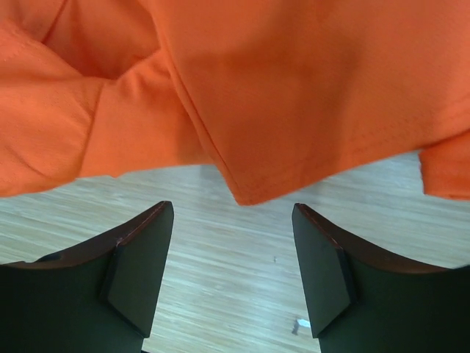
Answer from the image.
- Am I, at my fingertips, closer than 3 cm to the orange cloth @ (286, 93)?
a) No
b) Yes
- a)
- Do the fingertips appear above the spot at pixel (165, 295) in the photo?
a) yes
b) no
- a)
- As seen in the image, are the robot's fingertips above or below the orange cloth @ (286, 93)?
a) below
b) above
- a)
